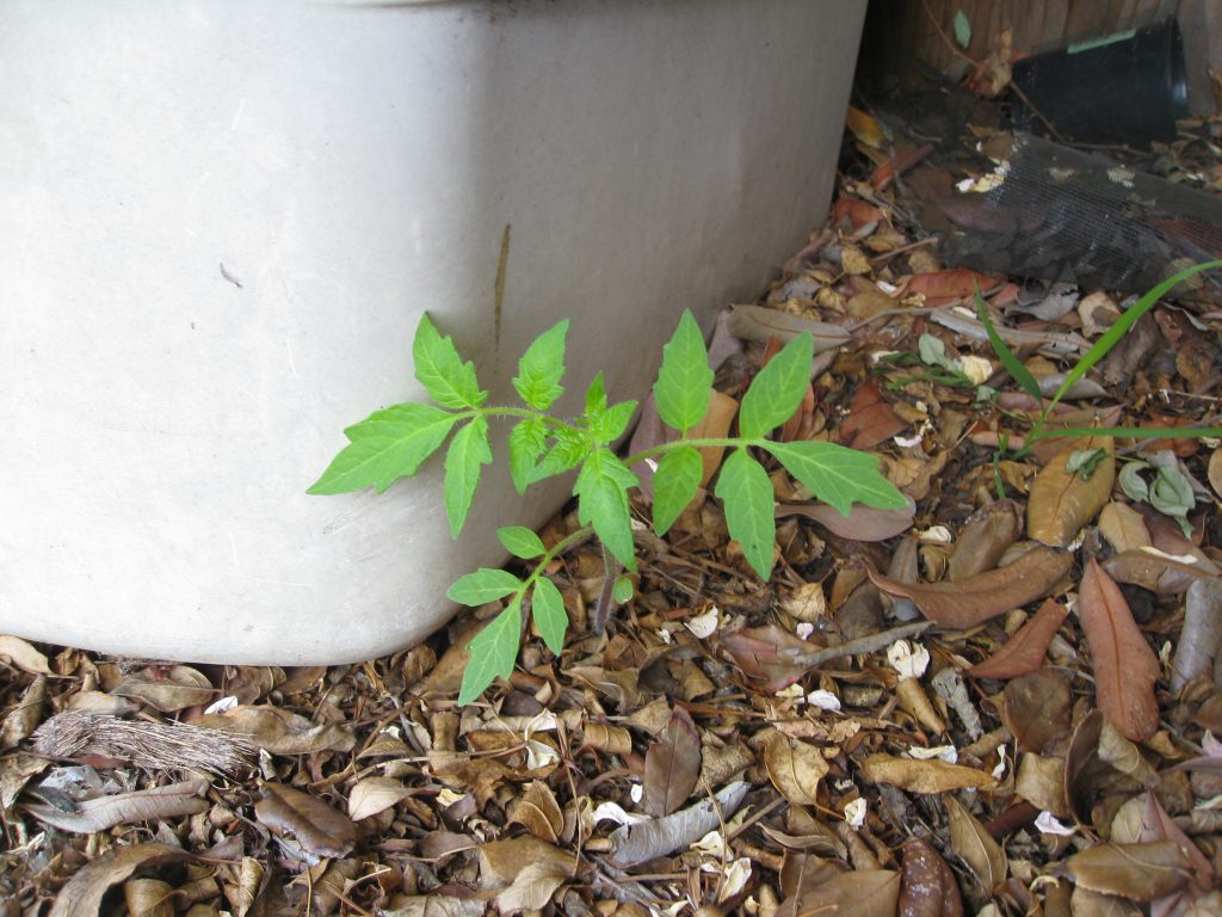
### will need to grip the green tomato leaf at (x=386, y=449), how wide is it
Measure in cm. Return JSON.
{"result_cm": 2.4}

### how long is the thing, the dark plastic object at (x=1110, y=87)
Measure in cm. Return JSON.
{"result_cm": 8.8}

### Compute the real length of the green weed sprout at (x=593, y=463). Measure in cm. Return JSON.
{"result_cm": 20.4}

